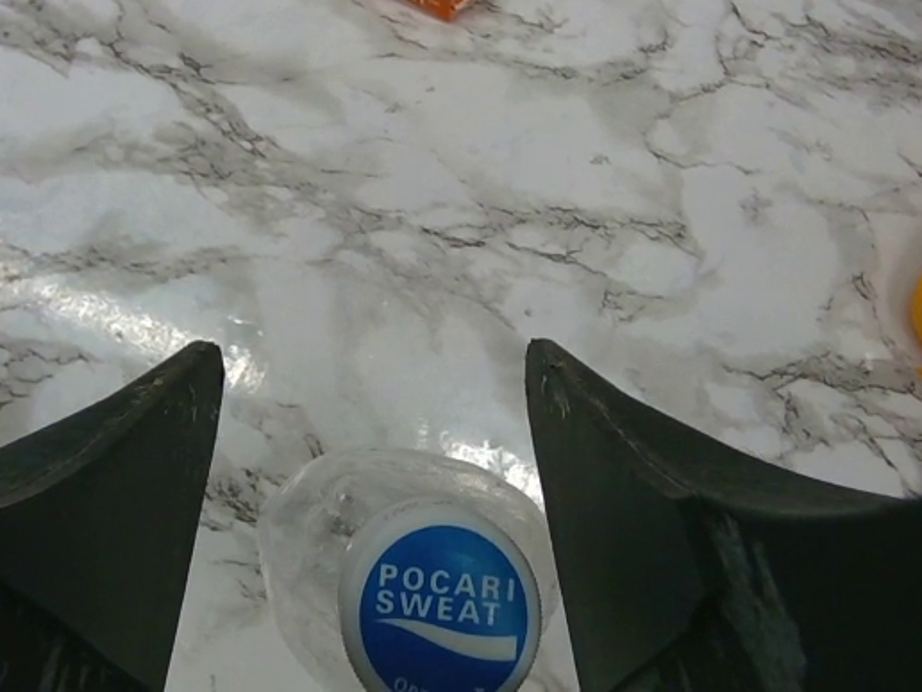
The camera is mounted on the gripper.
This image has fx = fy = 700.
> Fingertips to the capped bottle at (302, 548), what's the distance?
1: 75.8 centimetres
2: 36.6 centimetres
3: 156.8 centimetres
4: 17.7 centimetres
4
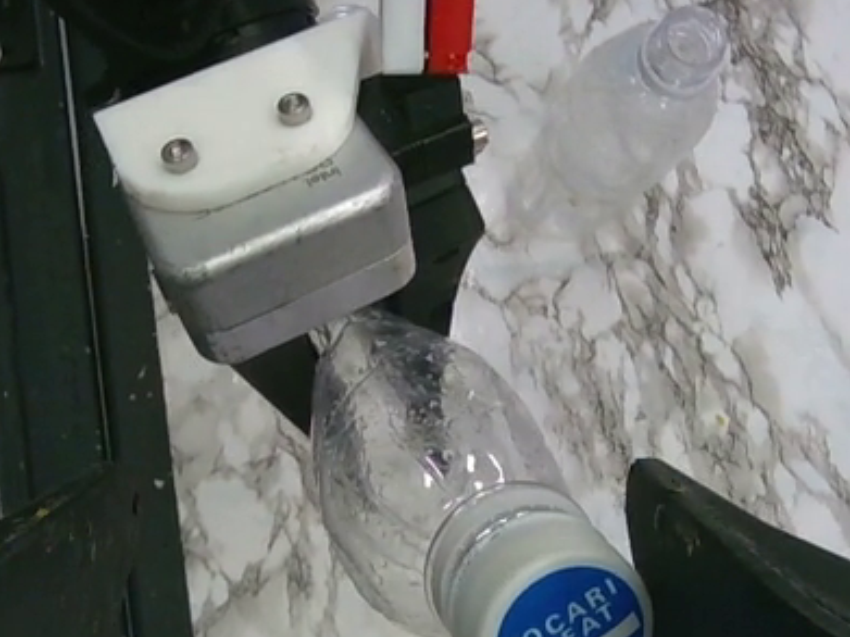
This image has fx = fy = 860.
> Fingertips to the blue cap at (566, 631), what's the distance?
1: 7.8 centimetres
2: 2.2 centimetres
3: 14.8 centimetres
4: 4.1 centimetres
4
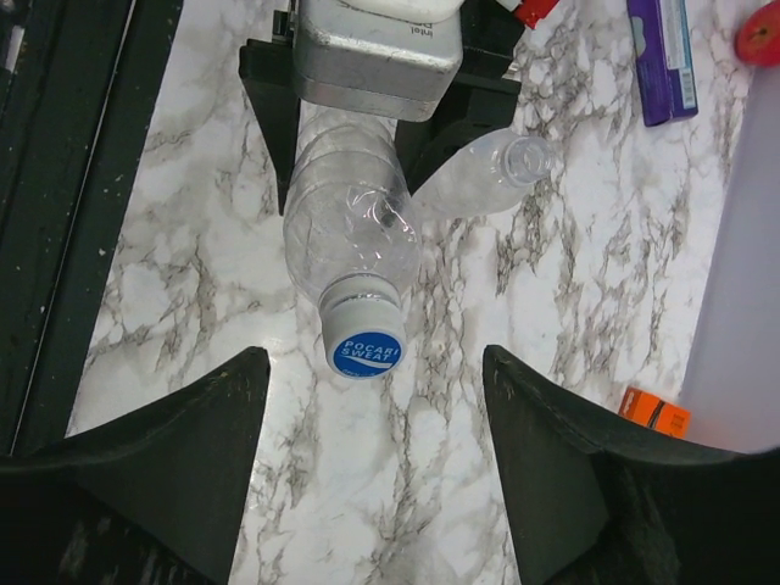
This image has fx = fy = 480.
> Fingertips to the blue cap at (366, 354), what's the distance? (in centimetres)
2.2 centimetres
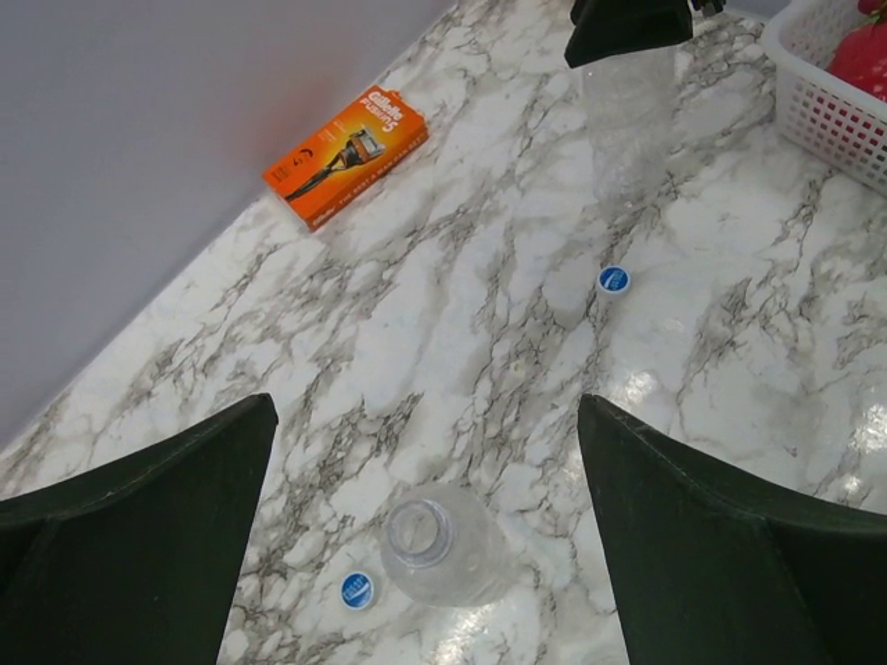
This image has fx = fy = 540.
> Fingertips to the held bottle at (631, 126), what's the distance?
1: 53.3 centimetres
2: 37.6 centimetres
2
